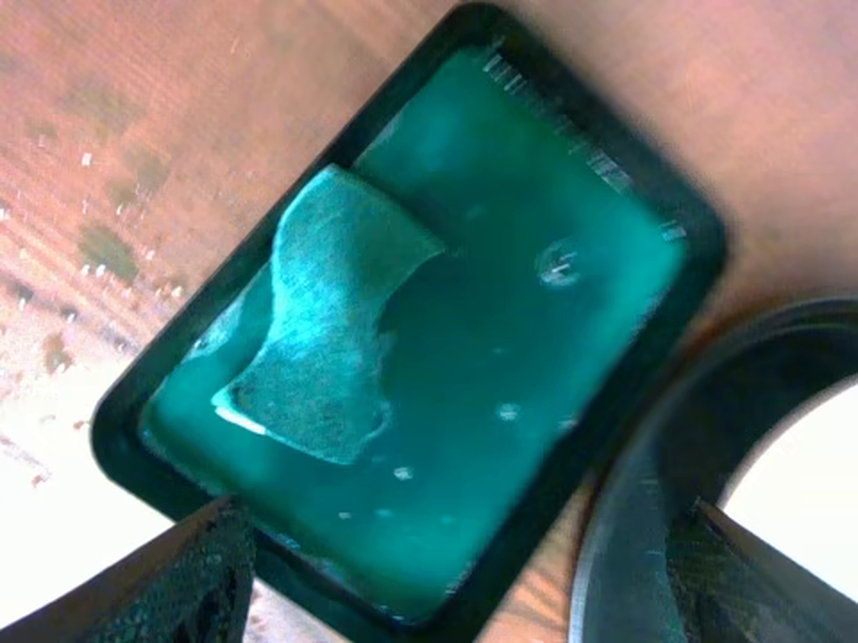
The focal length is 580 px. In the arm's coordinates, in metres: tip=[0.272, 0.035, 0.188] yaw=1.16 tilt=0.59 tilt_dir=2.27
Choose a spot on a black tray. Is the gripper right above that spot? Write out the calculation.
Black tray: at (658, 184)
Spot straight below the gripper: (347, 419)
Error right in the picture ≈ 0.158 m
Error up in the picture ≈ 0.121 m
Picture right, in the arm's axes = (cos(yaw), sin(yaw)) = (cos(1.16), sin(1.16)) = (0.399, 0.917)
Picture up, in the arm's axes = (-sin(yaw), cos(yaw)) = (-0.917, 0.399)
Move = error right × picture right + error up × picture up = 0.158 × (0.399, 0.917) + 0.121 × (-0.917, 0.399) = (-0.048, 0.193) m
New position = tip + move = (0.272, 0.035) + (-0.048, 0.193) = (0.224, 0.228) m
Distance to move = √((-0.048)² + 0.193²) = 0.199 m
Lined up (within 0.02 m)? 0.199 ≥ 0.02, so no
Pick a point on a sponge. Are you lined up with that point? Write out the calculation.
Sponge: at (353, 249)
Spot straight below the gripper: (347, 419)
Error right in the picture ≈ -0.001 m
Error up in the picture ≈ 0.077 m
Picture right, in the arm's axes = (cos(yaw), sin(yaw)) = (cos(1.16), sin(1.16)) = (0.399, 0.917)
Picture up, in the arm's axes = (-sin(yaw), cos(yaw)) = (-0.917, 0.399)
Move = error right × picture right + error up × picture up = -0.001 × (0.399, 0.917) + 0.077 × (-0.917, 0.399) = (-0.071, 0.030) m
New position = tip + move = (0.272, 0.035) + (-0.071, 0.030) = (0.201, 0.065) m
Distance to move = √((-0.071)² + 0.030²) = 0.077 m
Lined up (within 0.02 m)? 0.077 ≥ 0.02, so no
